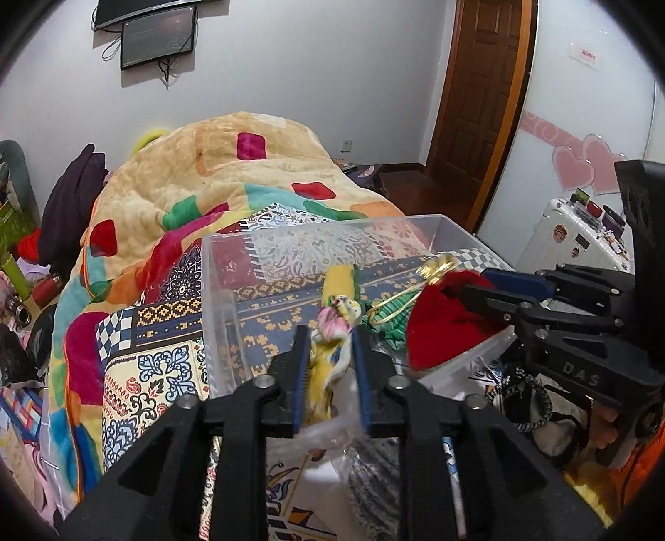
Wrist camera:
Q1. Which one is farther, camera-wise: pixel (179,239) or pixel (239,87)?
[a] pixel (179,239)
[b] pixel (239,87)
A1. [b]

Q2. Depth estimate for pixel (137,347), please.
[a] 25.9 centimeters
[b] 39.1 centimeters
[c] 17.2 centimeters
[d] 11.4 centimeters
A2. [c]

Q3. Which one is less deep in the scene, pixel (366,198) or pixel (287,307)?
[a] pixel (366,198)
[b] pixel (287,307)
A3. [b]

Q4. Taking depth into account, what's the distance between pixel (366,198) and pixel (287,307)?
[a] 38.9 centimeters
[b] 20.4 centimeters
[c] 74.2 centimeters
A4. [a]

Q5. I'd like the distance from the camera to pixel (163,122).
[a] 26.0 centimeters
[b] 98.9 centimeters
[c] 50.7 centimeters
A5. [b]

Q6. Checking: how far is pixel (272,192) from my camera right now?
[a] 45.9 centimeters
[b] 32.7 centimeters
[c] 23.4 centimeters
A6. [a]

